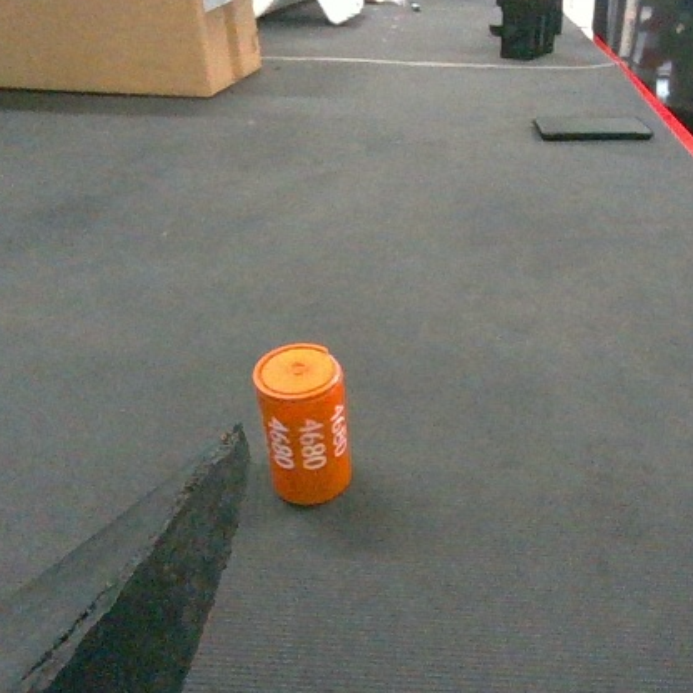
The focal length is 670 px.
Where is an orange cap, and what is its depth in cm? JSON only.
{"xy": [300, 423], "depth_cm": 34.1}
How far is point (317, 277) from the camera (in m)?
0.609
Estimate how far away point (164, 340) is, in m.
0.515
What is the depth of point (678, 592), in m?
0.336
